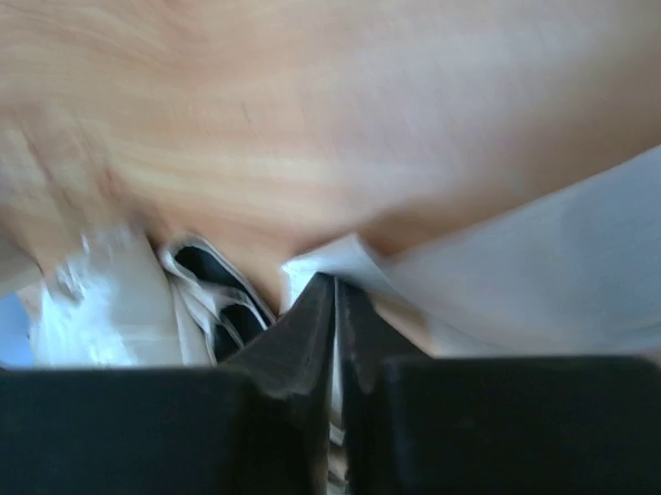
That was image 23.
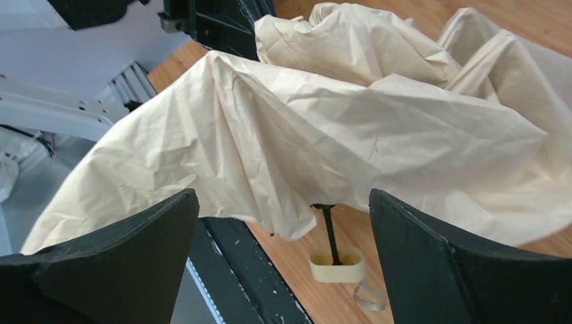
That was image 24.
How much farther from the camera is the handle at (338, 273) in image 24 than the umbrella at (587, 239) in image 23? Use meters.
0.179 m
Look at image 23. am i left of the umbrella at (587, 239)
Yes
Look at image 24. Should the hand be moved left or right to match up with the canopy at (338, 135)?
Right
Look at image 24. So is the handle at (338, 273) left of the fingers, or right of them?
Right
